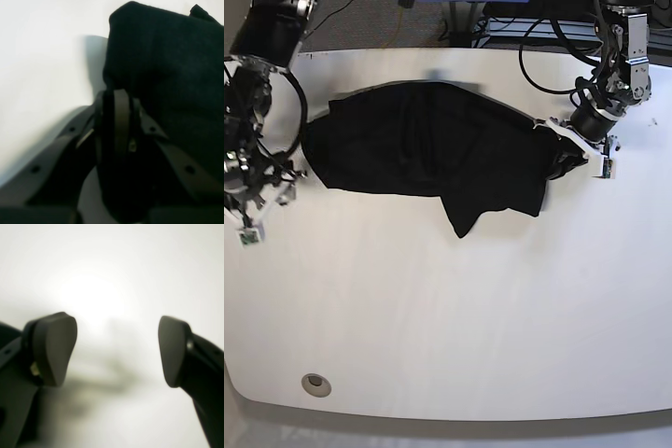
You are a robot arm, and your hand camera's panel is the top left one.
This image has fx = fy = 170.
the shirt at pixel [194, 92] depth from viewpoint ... 14.3 cm
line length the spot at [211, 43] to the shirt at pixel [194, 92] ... 5.7 cm
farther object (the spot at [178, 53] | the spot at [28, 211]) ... the spot at [178, 53]
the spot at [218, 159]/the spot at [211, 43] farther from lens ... the spot at [211, 43]
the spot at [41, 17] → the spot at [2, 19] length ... 2.8 cm
